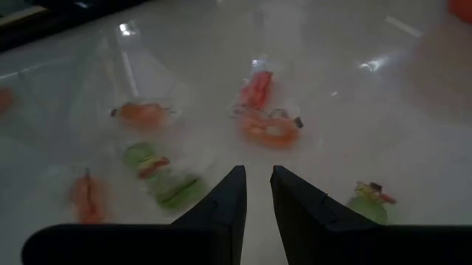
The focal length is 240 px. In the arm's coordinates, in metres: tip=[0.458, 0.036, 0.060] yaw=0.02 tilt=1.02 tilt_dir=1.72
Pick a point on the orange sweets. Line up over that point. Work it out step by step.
Orange sweets: pixel (268, 126)
Going straight down, the gripper lands at: (273, 218)
Gap right in the picture ≈ 0.003 m
Gap up in the picture ≈ 0.068 m
Picture right, in the arm's axes = (cos(yaw), sin(yaw)) = (cos(0.02), sin(0.02)) = (1.000, 0.020)
Picture up, in the arm's axes = (-sin(yaw), cos(yaw)) = (-0.020, 1.000)
Move = gap right * picture right + gap up * picture up = 0.003 * (1.000, 0.020) + 0.068 * (-0.020, 1.000) = (0.002, 0.068) m
New position = tip + move = (0.458, 0.036) + (0.002, 0.068) = (0.460, 0.104) m
Length of the move = sqrt(0.002^2 + 0.068^2) = 0.068 m
Already lined up (within 0.02 m)? 0.068 >= 0.02, so no
